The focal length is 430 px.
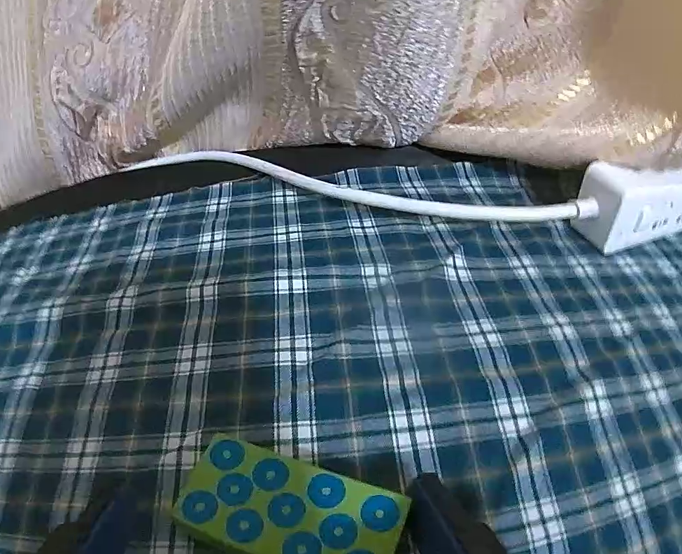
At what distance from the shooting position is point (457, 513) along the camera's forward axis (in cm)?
8.5

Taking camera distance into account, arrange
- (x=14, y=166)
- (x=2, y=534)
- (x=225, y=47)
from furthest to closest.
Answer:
1. (x=14, y=166)
2. (x=225, y=47)
3. (x=2, y=534)

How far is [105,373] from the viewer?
14.6 centimetres

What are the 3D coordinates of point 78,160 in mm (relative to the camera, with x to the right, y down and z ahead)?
(-178, -92, 258)

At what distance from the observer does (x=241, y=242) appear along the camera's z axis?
209 millimetres

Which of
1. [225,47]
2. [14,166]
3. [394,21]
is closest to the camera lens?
[394,21]

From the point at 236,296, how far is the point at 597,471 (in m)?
0.157

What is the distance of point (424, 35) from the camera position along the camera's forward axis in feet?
0.609

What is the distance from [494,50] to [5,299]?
328 millimetres

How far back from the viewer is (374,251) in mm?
202

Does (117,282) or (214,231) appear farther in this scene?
(214,231)

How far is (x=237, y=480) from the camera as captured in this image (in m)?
0.103

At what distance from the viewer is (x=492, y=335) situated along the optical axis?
0.538 feet

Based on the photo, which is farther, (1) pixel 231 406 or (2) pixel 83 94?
(2) pixel 83 94

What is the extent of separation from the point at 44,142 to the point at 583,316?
331mm

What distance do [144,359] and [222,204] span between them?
114 mm

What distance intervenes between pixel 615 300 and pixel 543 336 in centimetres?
5.9

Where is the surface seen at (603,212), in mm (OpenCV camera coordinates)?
(143, -42, 203)

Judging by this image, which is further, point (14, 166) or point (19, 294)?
point (14, 166)

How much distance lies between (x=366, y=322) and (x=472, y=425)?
58 millimetres

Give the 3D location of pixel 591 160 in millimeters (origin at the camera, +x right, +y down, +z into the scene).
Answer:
(143, -73, 212)

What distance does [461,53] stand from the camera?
199 millimetres

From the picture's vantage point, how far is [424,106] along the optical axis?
22.8 centimetres
